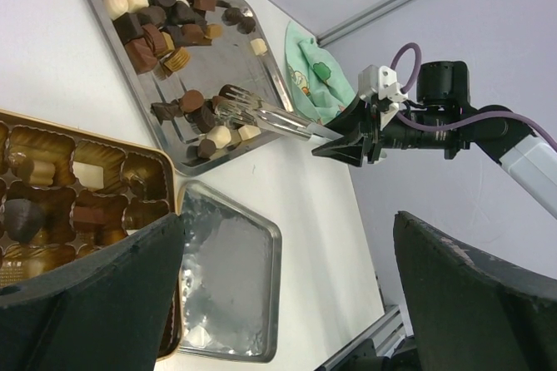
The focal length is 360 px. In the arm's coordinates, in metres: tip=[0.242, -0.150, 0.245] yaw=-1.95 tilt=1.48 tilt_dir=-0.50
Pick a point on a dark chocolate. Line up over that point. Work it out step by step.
Dark chocolate: at (152, 15)
Where the gripper would land: (35, 293)
Offset right in the picture: about 0.013 m
Offset up in the picture: about 0.325 m
Picture right, in the arm's axes = (cos(yaw), sin(yaw)) = (cos(-1.95), sin(-1.95)) = (-0.370, -0.929)
Picture up, in the arm's axes = (-sin(yaw), cos(yaw)) = (0.929, -0.370)
Move = offset right * picture right + offset up * picture up = 0.013 * (-0.370, -0.929) + 0.325 * (0.929, -0.370) = (0.297, -0.132) m
New position = tip + move = (0.242, -0.150) + (0.297, -0.132) = (0.539, -0.282) m
Distance to move = sqrt(0.297^2 + (-0.132)^2) = 0.325 m
Already lined up (within 0.02 m)? 0.325 >= 0.02, so no
